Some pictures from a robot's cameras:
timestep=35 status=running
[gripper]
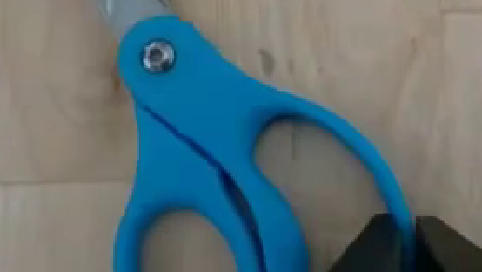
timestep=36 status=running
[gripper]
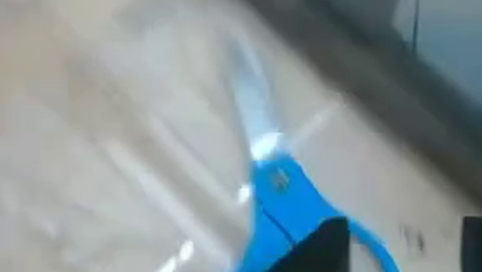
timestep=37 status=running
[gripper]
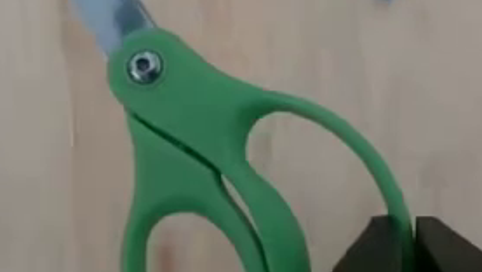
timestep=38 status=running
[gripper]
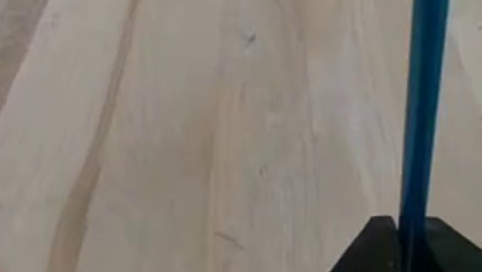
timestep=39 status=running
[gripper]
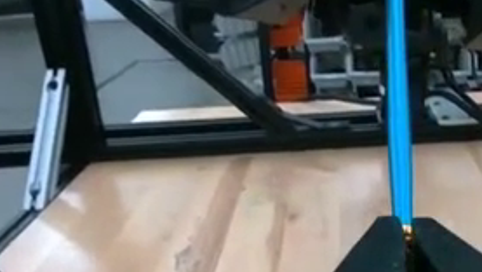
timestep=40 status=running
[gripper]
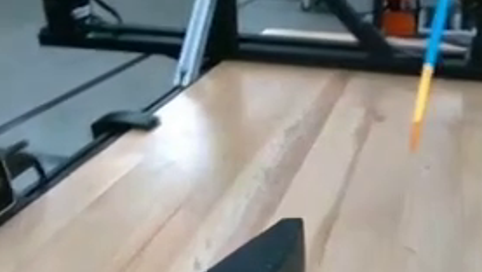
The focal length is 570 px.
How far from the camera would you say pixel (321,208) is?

~43 centimetres

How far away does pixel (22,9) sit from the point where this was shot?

~514 centimetres

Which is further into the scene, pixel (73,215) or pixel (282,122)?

pixel (282,122)

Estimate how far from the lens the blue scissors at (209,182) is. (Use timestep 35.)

~9 centimetres

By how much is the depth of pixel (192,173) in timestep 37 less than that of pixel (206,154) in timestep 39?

54 centimetres

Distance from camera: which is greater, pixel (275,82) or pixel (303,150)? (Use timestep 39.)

pixel (275,82)

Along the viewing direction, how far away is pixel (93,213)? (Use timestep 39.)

~55 centimetres

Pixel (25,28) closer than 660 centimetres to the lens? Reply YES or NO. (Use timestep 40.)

YES

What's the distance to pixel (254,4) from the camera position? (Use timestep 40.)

~419 centimetres

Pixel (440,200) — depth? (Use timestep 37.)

~16 centimetres

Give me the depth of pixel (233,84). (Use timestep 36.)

~21 centimetres

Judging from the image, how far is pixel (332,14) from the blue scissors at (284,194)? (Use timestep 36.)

~7 centimetres

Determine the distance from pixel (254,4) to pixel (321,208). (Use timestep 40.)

~389 centimetres

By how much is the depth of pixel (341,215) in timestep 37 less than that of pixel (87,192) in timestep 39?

44 centimetres

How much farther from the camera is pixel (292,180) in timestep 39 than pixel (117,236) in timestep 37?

38 centimetres

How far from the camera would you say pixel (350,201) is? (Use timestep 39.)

~50 centimetres

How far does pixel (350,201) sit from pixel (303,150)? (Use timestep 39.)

~14 centimetres

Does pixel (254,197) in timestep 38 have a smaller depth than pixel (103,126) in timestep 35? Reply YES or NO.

NO

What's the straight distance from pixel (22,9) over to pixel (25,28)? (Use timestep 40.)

~68 centimetres

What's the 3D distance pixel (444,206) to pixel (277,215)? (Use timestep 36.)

~6 centimetres

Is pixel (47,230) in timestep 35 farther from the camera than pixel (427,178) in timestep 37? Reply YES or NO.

NO

